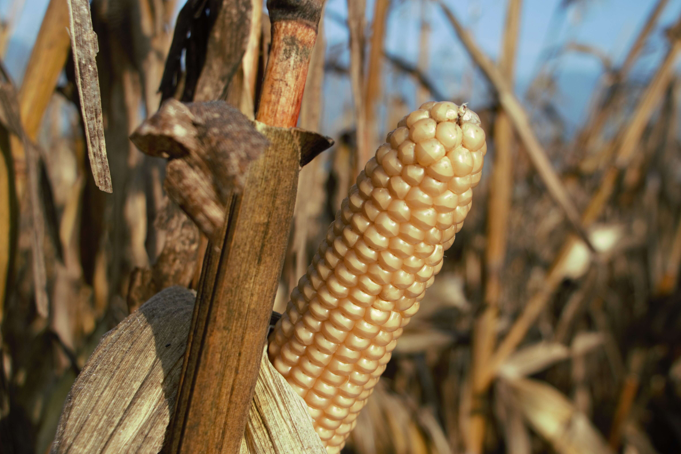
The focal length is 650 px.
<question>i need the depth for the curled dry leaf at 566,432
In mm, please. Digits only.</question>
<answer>759</answer>
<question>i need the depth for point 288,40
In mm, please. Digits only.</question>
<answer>293</answer>
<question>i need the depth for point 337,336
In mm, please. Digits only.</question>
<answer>314</answer>
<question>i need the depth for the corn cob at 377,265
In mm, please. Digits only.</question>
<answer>306</answer>
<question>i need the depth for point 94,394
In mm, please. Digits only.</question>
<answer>313</answer>
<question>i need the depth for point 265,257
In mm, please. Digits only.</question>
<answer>290</answer>
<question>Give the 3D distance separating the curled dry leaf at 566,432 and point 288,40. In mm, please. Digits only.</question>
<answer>620</answer>
